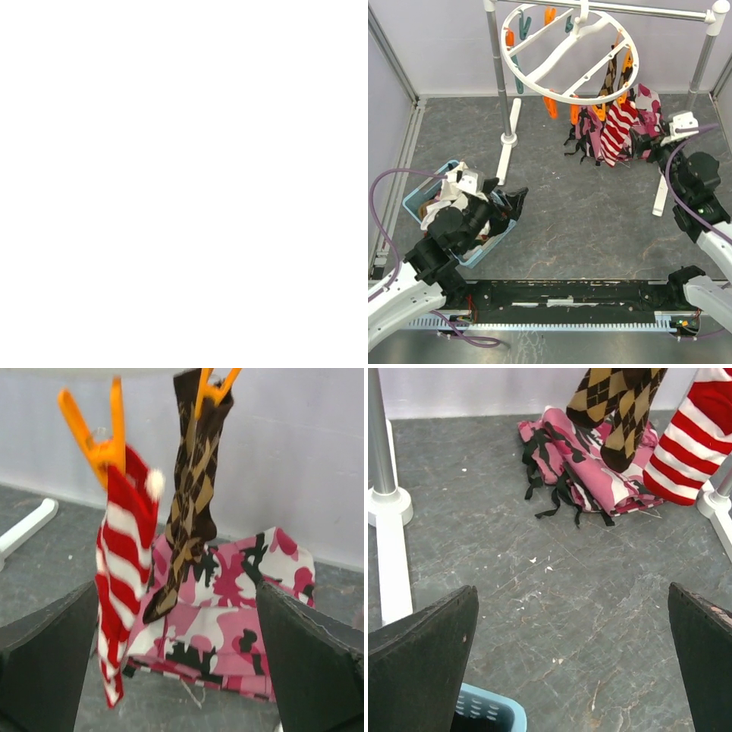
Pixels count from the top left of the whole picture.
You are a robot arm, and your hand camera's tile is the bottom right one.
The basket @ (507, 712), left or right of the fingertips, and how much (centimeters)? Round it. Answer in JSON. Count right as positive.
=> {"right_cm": -5}
